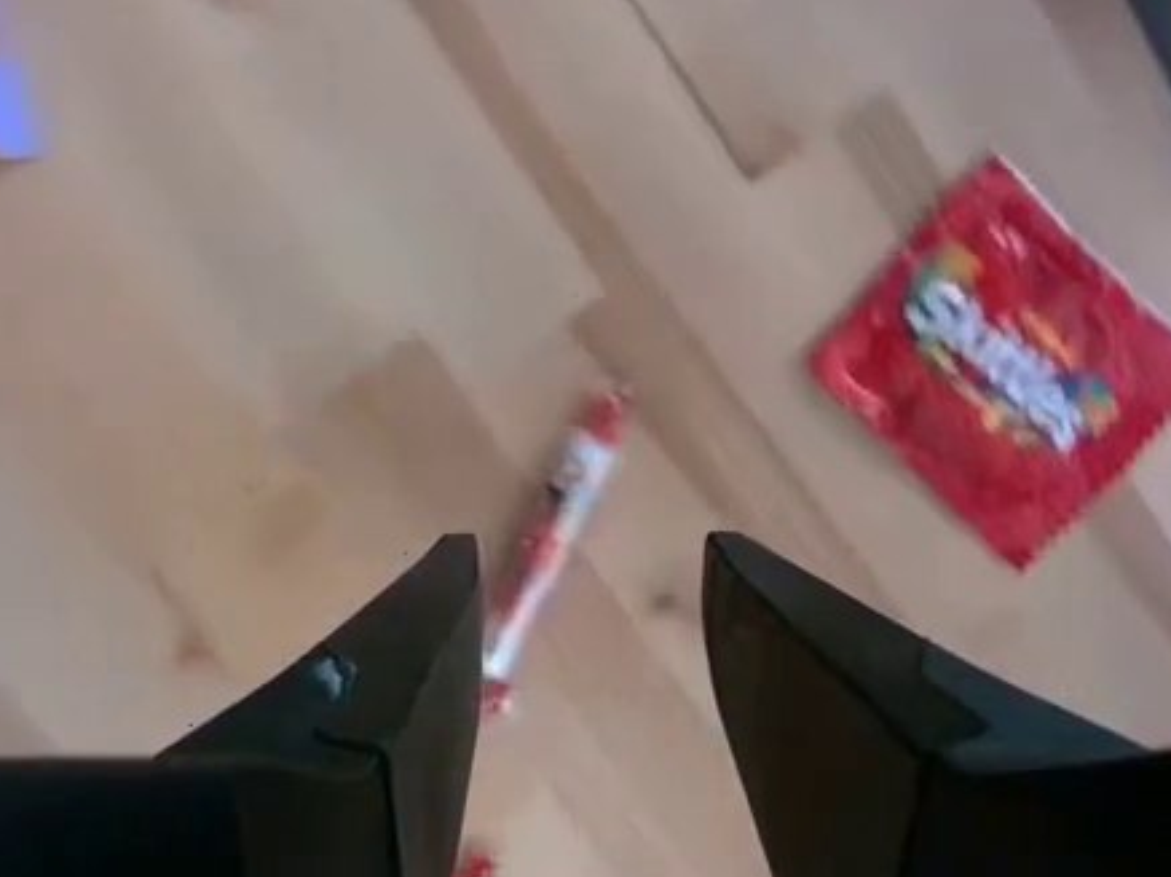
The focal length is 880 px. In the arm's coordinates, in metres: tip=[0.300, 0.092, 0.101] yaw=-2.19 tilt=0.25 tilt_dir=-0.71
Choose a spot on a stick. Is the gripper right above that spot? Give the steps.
Stick: pixel (550, 540)
Spot straight below the gripper: (564, 456)
Gap right in the picture ~ -0.003 m
Gap up in the picture ~ -0.022 m
Picture right, in the arm's axes = (cos(yaw), sin(yaw)) = (cos(-2.19), sin(-2.19)) = (-0.580, -0.814)
Picture up, in the arm's axes = (-sin(yaw), cos(yaw)) = (0.814, -0.580)
Move = gap right * picture right + gap up * picture up = -0.003 * (-0.580, -0.814) + (-0.022) * (0.814, -0.580) = (-0.016, 0.015) m
Target = tip + move = (0.300, 0.092) + (-0.016, 0.015) = (0.284, 0.107) m
Distance to move = sqrt((-0.016)**2 + 0.015**2) = 0.022 m
Lined up (within 0.02 m)? 0.022 >= 0.02, so no
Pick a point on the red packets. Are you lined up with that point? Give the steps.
Red packets: pixel (1011, 360)
Spot straight below the gripper: (564, 456)
Gap right in the picture ~ 0.116 m
Gap up in the picture ~ 0.024 m
Picture right, in the arm's axes = (cos(yaw), sin(yaw)) = (cos(-2.19), sin(-2.19)) = (-0.580, -0.814)
Picture up, in the arm's axes = (-sin(yaw), cos(yaw)) = (0.814, -0.580)
Move = gap right * picture right + gap up * picture up = 0.116 * (-0.580, -0.814) + 0.024 * (0.814, -0.580) = (-0.048, -0.108) m
Target = tip + move = (0.300, 0.092) + (-0.048, -0.108) = (0.252, -0.016) m
Distance to move = sqrt((-0.048)**2 + (-0.108)**2) = 0.118 m
Lined up (within 0.02 m)? 0.118 >= 0.02, so no
